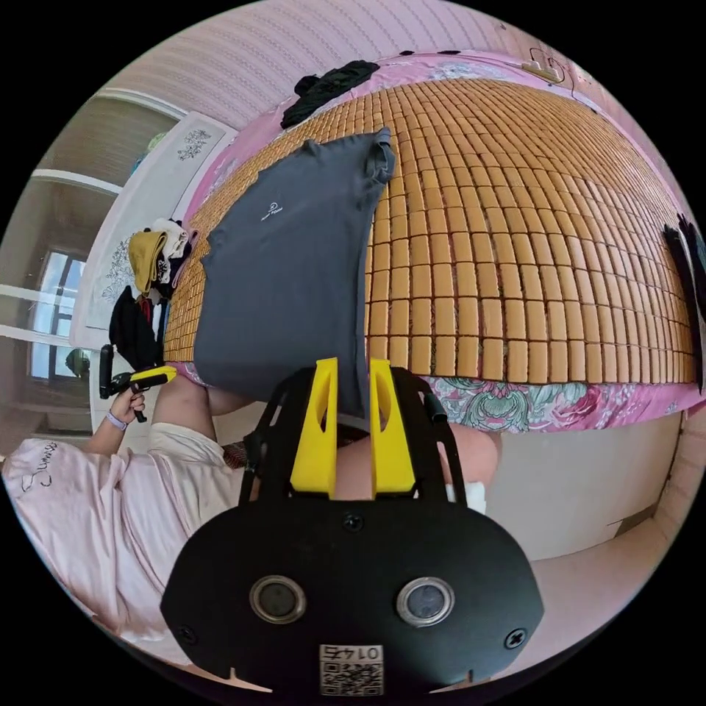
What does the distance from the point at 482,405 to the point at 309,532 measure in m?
0.177

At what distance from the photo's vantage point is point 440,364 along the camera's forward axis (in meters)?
0.170

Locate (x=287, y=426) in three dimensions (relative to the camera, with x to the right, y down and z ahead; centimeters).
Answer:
(-2.6, 2.6, 7.6)

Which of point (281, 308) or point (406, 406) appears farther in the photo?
point (281, 308)

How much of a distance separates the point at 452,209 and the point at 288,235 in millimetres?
234

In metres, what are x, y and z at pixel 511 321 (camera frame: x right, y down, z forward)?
(0.134, -0.033, 0.143)

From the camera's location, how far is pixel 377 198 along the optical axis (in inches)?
8.18

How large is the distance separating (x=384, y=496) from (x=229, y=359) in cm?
34.5

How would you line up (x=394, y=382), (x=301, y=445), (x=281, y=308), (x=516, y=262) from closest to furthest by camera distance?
(x=301, y=445) < (x=394, y=382) < (x=516, y=262) < (x=281, y=308)

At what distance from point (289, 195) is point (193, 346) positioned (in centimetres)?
40.1

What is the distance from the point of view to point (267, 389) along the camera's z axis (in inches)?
11.21

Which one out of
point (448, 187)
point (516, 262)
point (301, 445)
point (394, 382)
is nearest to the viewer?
point (301, 445)

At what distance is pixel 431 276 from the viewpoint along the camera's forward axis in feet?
0.583

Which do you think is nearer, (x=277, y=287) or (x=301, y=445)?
(x=301, y=445)

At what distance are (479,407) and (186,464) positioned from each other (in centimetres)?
45.0

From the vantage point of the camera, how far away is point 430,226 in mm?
180

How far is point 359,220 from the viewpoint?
0.716 feet

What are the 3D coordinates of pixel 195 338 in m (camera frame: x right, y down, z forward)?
(-0.357, -0.047, 0.385)

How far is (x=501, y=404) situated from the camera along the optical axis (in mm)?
153

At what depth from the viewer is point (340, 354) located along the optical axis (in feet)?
0.697

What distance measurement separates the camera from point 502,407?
15.4 cm

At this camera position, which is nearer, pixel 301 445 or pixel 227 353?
pixel 301 445

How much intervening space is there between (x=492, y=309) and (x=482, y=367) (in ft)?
0.166
